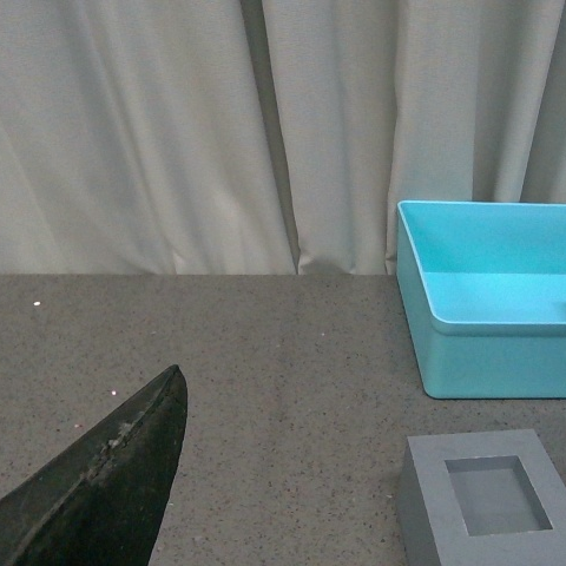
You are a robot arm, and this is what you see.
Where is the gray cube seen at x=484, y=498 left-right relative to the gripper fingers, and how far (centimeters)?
8.5 right
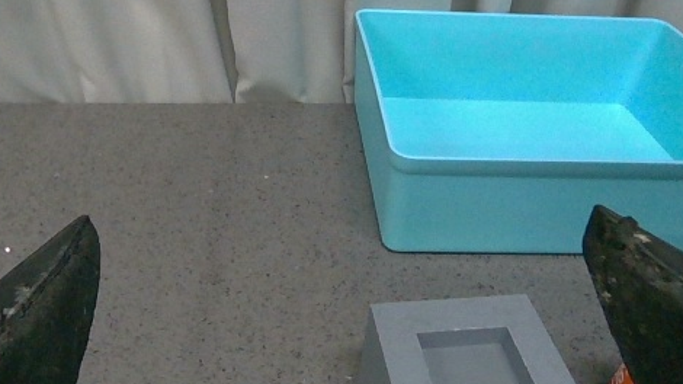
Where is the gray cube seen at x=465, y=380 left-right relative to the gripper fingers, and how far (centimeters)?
8.4 right
